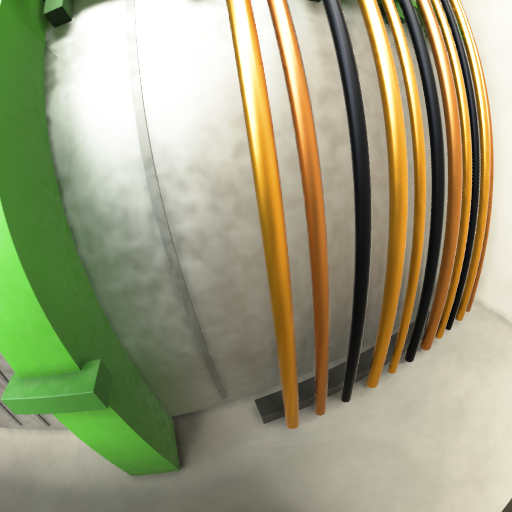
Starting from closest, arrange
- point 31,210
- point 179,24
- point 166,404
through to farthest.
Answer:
point 31,210
point 179,24
point 166,404

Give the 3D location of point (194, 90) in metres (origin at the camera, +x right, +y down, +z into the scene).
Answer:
(-0.163, -0.439, 0.528)

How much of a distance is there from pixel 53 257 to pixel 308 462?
1.010m

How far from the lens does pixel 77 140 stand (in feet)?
1.542

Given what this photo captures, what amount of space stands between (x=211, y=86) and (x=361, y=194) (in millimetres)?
480

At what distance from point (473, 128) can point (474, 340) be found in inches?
42.39

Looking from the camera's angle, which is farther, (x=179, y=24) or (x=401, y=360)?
(x=401, y=360)

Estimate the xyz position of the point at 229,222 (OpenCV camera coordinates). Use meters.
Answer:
(-0.076, -0.096, 0.688)

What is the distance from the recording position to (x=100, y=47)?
38.8cm

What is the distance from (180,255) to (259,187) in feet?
1.149

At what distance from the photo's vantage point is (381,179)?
2.653 feet

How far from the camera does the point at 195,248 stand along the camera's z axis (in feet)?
2.237

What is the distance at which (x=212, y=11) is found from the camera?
44.0 centimetres

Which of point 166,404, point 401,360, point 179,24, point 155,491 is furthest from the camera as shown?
point 401,360

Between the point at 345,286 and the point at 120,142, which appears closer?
the point at 120,142

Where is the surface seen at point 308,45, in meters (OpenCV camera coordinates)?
(0.167, -0.669, 0.557)

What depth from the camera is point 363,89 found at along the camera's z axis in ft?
2.172

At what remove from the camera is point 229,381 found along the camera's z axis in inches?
35.74

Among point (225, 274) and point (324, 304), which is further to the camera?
point (225, 274)

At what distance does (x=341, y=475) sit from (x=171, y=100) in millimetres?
1279

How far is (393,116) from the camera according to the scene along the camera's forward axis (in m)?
0.468

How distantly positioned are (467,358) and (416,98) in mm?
1199

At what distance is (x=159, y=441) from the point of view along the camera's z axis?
2.048ft
